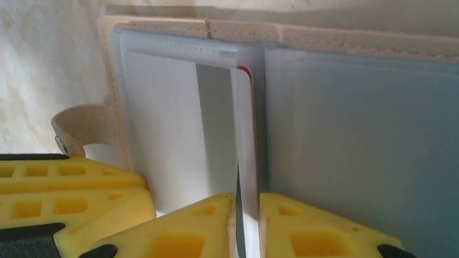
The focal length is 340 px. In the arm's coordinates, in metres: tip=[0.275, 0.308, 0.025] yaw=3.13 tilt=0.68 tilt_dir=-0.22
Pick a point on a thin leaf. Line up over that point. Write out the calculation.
Thin leaf: at (244, 147)
Going straight down, the gripper lands at: (259, 199)
Offset right in the image ≈ -0.005 m
Offset up in the image ≈ 0.015 m
Image right, in the arm's axes = (cos(yaw), sin(yaw)) = (cos(3.13), sin(3.13)) = (-1.000, 0.012)
Image up, in the arm's axes = (-sin(yaw), cos(yaw)) = (-0.012, -1.000)
Move = offset right × image right + offset up × image up = -0.005 × (-1.000, 0.012) + 0.015 × (-0.012, -1.000) = (0.005, -0.015) m
Target = tip + move = (0.275, 0.308) + (0.005, -0.015) = (0.280, 0.293) m
Distance to move = √(0.005² + (-0.015)²) = 0.016 m
Lined up before the move (within 0.02 m)? 0.016 < 0.02, so yes
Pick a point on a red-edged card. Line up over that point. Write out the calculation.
Red-edged card: at (248, 72)
Going straight down, the gripper lands at: (259, 199)
Offset right in the image ≈ -0.004 m
Offset up in the image ≈ 0.037 m
Image right, in the arm's axes = (cos(yaw), sin(yaw)) = (cos(3.13), sin(3.13)) = (-1.000, 0.012)
Image up, in the arm's axes = (-sin(yaw), cos(yaw)) = (-0.012, -1.000)
Move = offset right × image right + offset up × image up = -0.004 × (-1.000, 0.012) + 0.037 × (-0.012, -1.000) = (0.004, -0.037) m
Target = tip + move = (0.275, 0.308) + (0.004, -0.037) = (0.279, 0.271) m
Distance to move = √(0.004² + (-0.037)²) = 0.037 m
Lined up before the move (within 0.02 m)? 0.037 ≥ 0.02, so no
